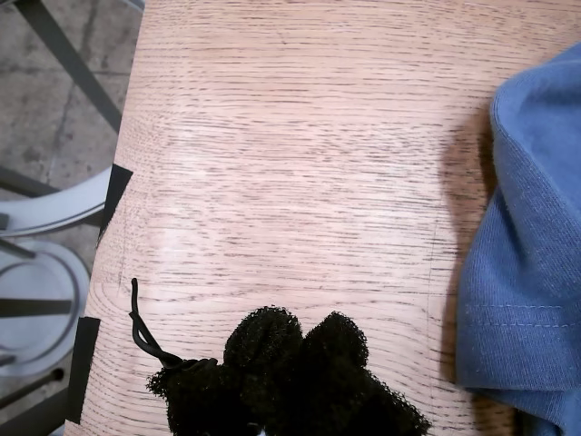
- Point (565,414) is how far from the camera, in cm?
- I'd say 10.4 cm.
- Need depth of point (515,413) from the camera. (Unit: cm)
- It's about 12.9 cm away.
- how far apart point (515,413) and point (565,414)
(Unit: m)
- About 0.029 m, straight-line.
